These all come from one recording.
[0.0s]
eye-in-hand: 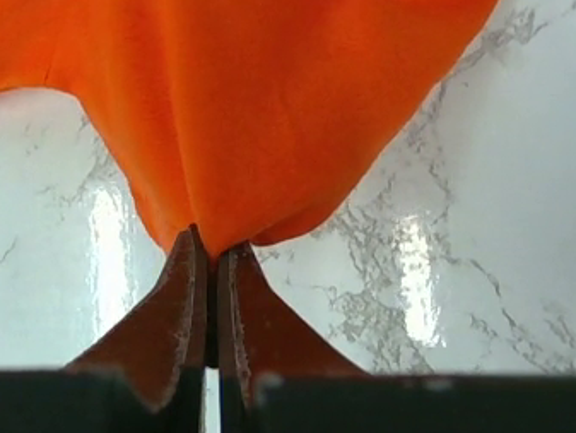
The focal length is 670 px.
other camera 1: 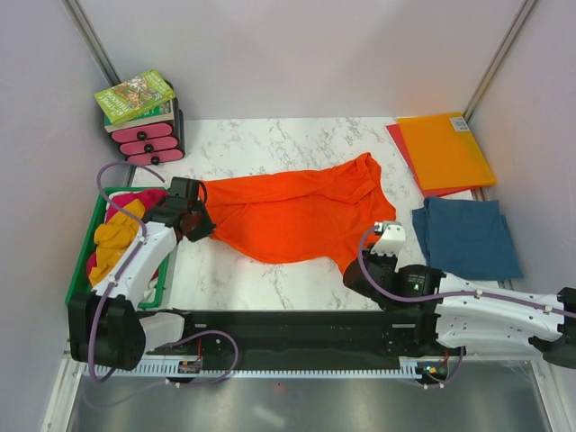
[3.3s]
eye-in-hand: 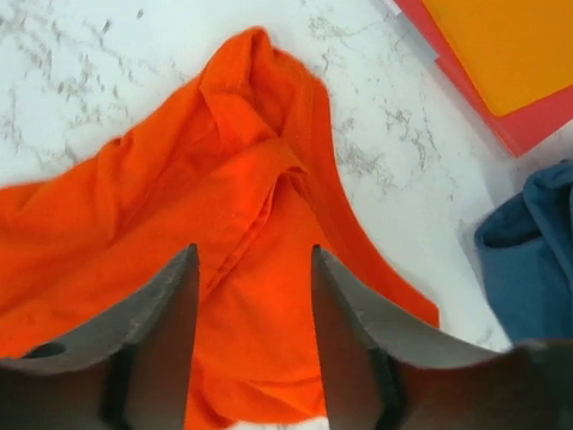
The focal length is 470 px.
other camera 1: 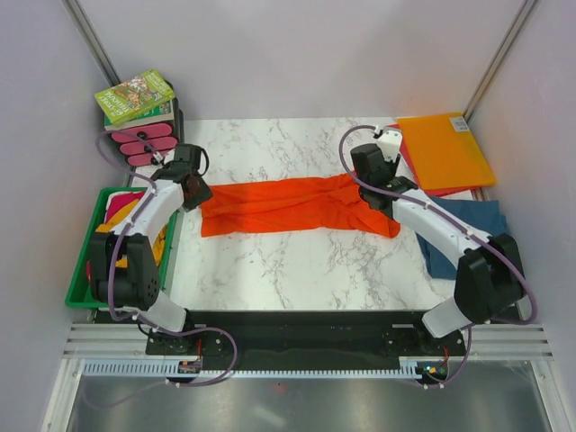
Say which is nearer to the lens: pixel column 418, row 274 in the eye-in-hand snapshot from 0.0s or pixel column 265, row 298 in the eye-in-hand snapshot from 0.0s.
pixel column 265, row 298 in the eye-in-hand snapshot from 0.0s
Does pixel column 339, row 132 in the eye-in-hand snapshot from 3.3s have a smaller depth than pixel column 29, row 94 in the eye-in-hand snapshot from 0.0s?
No.
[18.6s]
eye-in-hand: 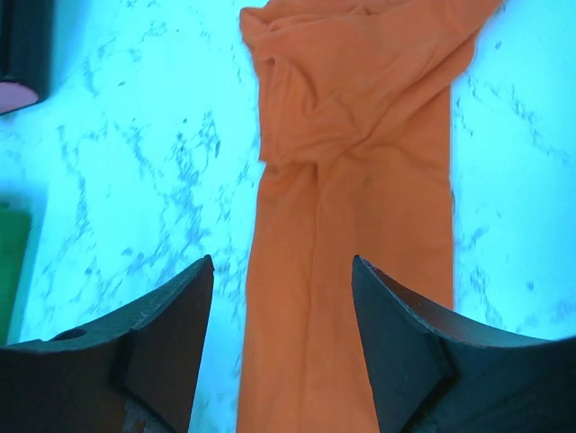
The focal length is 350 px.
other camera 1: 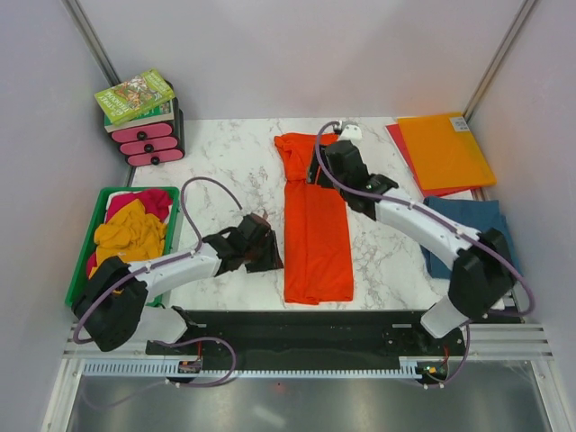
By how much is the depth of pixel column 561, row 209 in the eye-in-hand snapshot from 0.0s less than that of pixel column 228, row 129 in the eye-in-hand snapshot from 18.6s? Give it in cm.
13.7
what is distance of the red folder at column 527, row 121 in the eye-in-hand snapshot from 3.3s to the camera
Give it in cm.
31.7
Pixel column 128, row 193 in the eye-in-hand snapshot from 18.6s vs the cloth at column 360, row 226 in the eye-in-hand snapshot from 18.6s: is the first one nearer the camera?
No.
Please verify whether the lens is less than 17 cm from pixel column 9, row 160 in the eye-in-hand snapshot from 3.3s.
No.
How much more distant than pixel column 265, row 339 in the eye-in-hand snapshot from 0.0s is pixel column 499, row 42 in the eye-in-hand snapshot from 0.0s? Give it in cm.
17.7
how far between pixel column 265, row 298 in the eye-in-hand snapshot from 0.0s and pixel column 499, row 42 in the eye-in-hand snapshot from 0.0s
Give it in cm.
20.1
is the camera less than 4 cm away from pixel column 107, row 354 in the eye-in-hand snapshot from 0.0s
No.
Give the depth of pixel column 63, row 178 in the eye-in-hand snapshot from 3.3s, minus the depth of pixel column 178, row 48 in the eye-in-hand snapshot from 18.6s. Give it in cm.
-15.2
